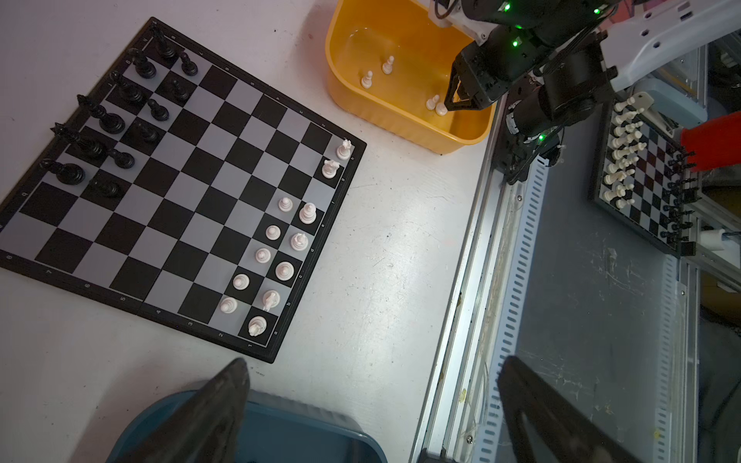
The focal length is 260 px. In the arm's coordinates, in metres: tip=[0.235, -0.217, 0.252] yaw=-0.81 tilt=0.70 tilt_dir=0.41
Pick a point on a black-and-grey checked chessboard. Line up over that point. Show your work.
Black-and-grey checked chessboard: pixel (150, 251)
Where the gripper would land: (314, 308)
Gap right in the image ~ -0.170 m
Gap up in the image ~ 0.061 m
Image right, in the arm's axes = (cos(yaw), sin(yaw)) = (cos(-0.81), sin(-0.81)) = (0.689, -0.724)
Image up, in the arm's axes = (-sin(yaw), cos(yaw)) = (0.724, 0.689)
Move = gap right * image right + gap up * image up = -0.170 * (0.689, -0.724) + 0.061 * (0.724, 0.689) = (-0.073, 0.165) m
Target = tip + move = (0.235, -0.217) + (-0.073, 0.165) = (0.162, -0.052) m
Distance to move = sqrt((-0.073)**2 + 0.165**2) = 0.180 m
Lined up to begin with (within 0.02 m)? 0.180 >= 0.02, so no
